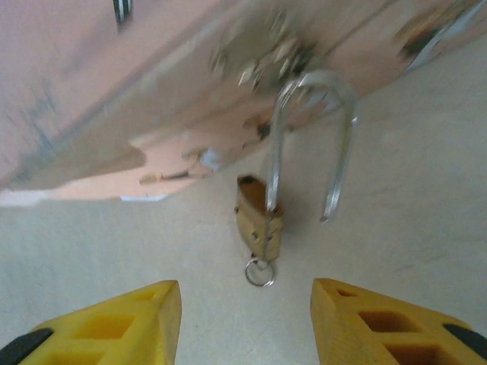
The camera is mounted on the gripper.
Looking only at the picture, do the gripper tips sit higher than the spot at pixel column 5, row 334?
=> yes
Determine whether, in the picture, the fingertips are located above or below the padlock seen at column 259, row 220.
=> below
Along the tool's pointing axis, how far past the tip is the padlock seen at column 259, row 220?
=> 3.3 cm
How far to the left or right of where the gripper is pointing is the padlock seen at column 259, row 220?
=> right 0.6 cm
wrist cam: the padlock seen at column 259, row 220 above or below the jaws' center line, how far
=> up 0.6 cm
